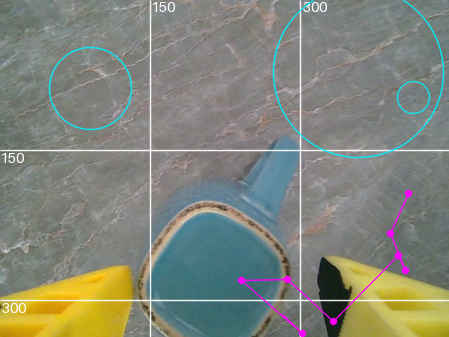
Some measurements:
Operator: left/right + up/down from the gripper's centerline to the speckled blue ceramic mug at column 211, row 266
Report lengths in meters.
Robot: 0.005 m to the left and 0.000 m up.
